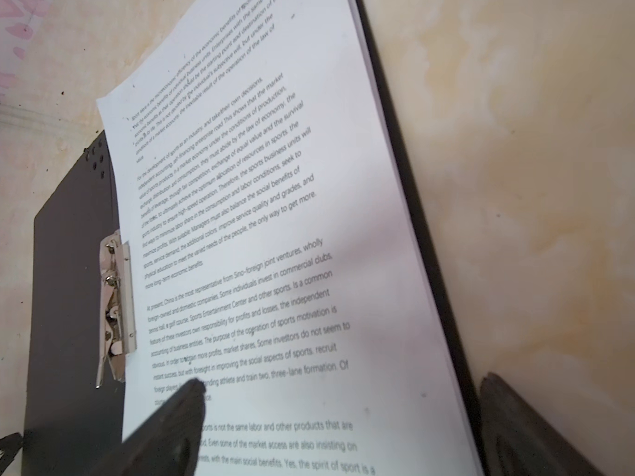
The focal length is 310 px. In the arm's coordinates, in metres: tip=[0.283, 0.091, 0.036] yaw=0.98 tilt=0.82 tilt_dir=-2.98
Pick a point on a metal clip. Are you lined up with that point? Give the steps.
Metal clip: pixel (117, 343)
Going straight down, the gripper lands at: (372, 372)
Offset right in the image ≈ -0.190 m
Offset up in the image ≈ -0.017 m (measured in the arm's xy plane; from this camera angle, the point appears above the landing spot)
Image right, in the arm's axes = (cos(yaw), sin(yaw)) = (cos(0.98), sin(0.98)) = (0.557, 0.830)
Image up, in the arm's axes = (-sin(yaw), cos(yaw)) = (-0.830, 0.557)
Move = offset right × image right + offset up × image up = -0.190 × (0.557, 0.830) + (-0.017) × (-0.830, 0.557) = (-0.092, -0.167) m
New position = tip + move = (0.283, 0.091) + (-0.092, -0.167) = (0.191, -0.076) m
Distance to move = √((-0.092)² + (-0.167)²) = 0.191 m
Lined up (within 0.02 m)? 0.191 ≥ 0.02, so no
